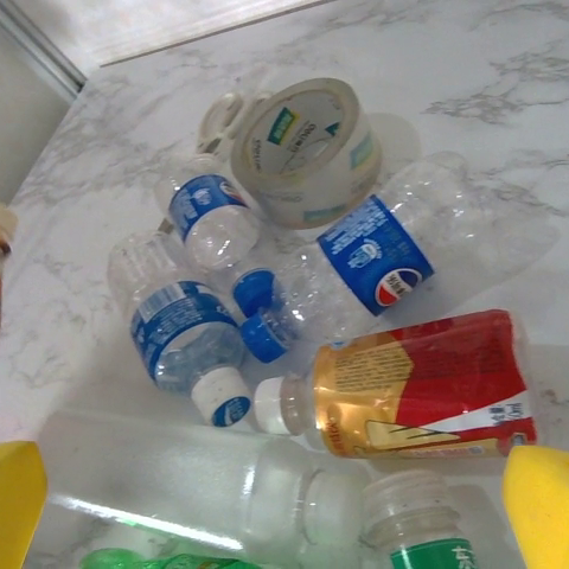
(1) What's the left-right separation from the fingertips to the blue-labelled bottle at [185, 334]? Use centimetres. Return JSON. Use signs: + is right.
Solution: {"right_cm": -5.2}
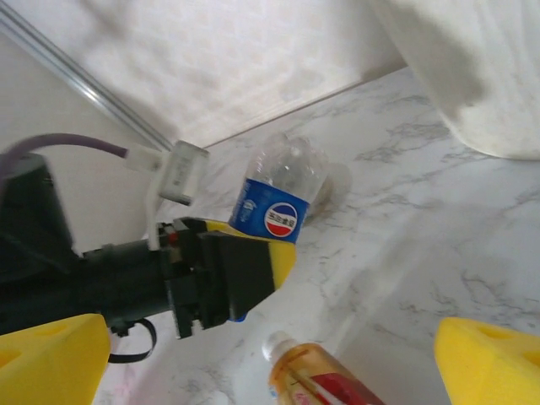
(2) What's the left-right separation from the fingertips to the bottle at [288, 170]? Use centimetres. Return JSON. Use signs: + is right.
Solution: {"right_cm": 1.1}
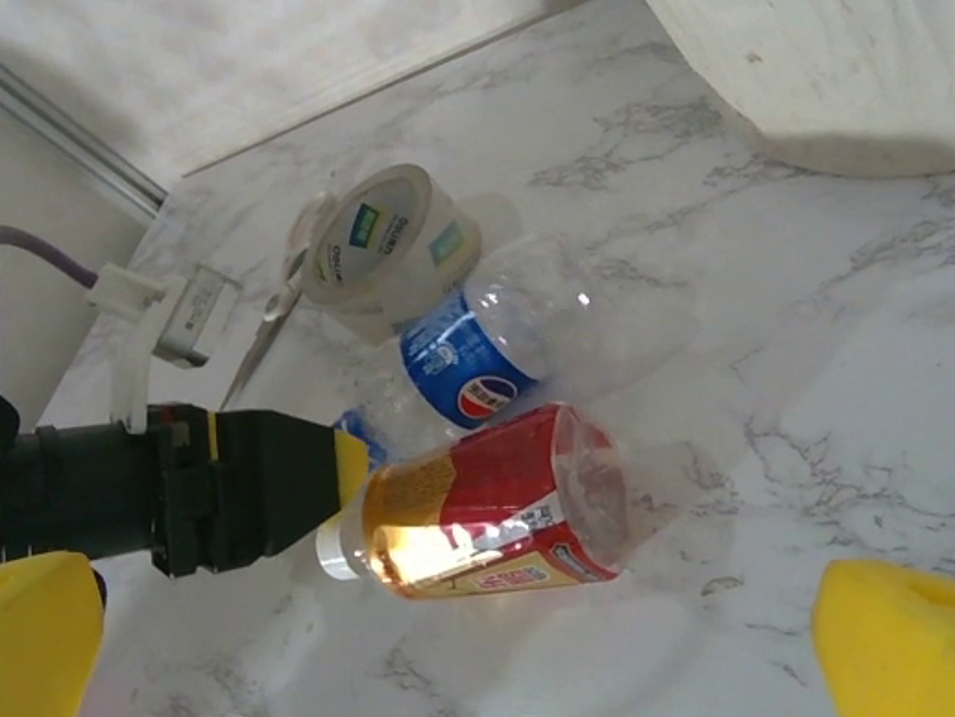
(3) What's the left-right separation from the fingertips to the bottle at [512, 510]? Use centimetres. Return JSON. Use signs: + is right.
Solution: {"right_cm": 1.8}
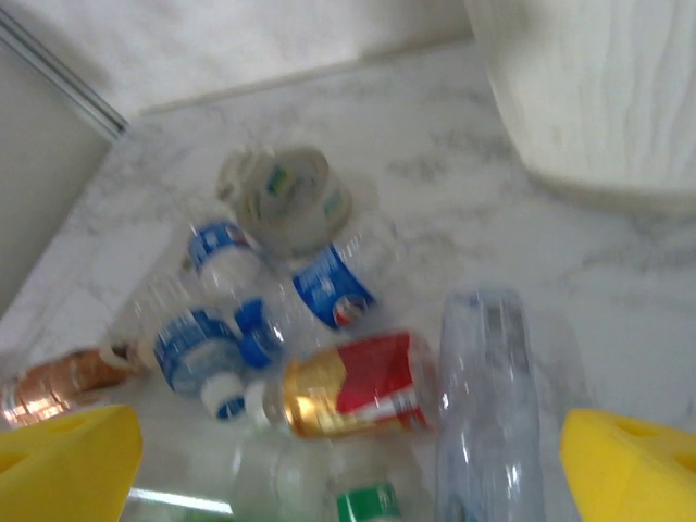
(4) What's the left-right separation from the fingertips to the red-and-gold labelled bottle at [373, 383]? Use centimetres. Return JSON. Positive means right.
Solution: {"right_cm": 1.3}
